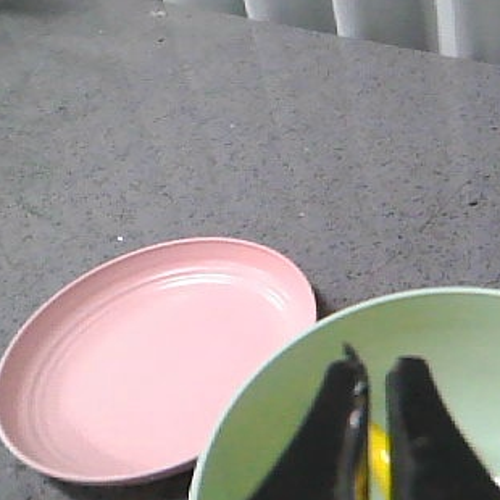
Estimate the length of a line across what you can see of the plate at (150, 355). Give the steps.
Actual span ≈ 18.8 cm
Opposite edges: (41, 471), (240, 241)
Span in pixels = √((240 - 41)² + (471 - 241)²) = 304 px
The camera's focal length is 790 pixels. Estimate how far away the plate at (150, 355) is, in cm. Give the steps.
Depth = focal length · actual span / span in pixels = 790 · 18.8 / 304 = 48.9 cm
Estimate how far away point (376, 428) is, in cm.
9.1
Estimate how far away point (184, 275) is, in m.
0.552
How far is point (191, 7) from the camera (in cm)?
102.6
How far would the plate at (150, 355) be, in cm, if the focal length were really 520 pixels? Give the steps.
Depth = focal length · actual span / span in pixels = 520 · 18.8 / 304 = 32.2 cm
